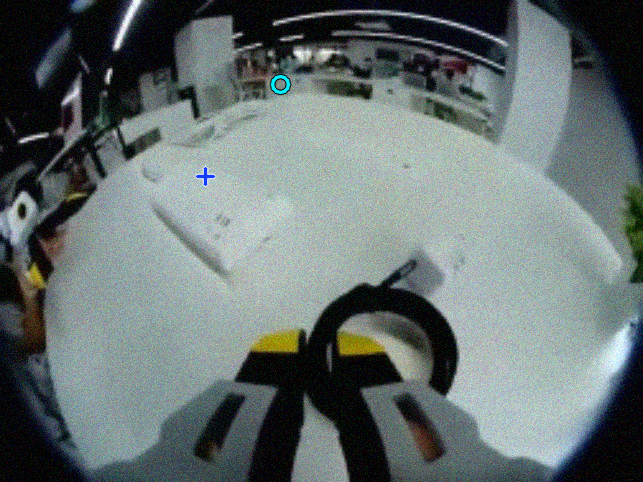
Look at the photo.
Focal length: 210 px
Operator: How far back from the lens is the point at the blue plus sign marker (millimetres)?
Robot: 221 mm
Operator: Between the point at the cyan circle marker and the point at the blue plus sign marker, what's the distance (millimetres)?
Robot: 2828 mm
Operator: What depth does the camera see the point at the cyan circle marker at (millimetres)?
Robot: 2212 mm
